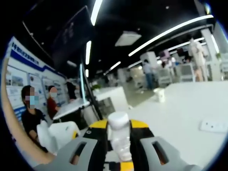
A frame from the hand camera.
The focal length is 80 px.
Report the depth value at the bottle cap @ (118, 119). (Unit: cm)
10.3 centimeters
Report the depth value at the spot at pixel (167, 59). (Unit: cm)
244.8 centimeters
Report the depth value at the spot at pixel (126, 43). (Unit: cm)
294.6 centimeters
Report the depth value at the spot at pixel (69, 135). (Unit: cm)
7.5 centimeters
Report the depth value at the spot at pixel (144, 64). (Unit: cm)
316.1 centimeters
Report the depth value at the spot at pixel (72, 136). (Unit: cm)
7.9 centimeters
